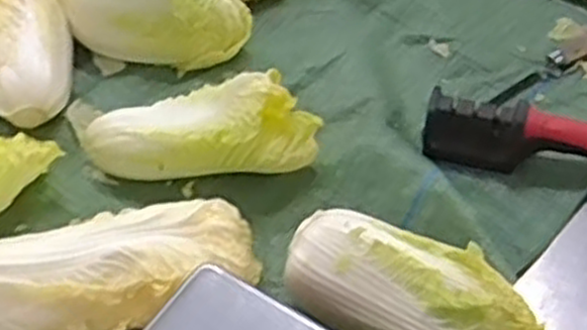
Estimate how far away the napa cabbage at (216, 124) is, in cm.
69.4
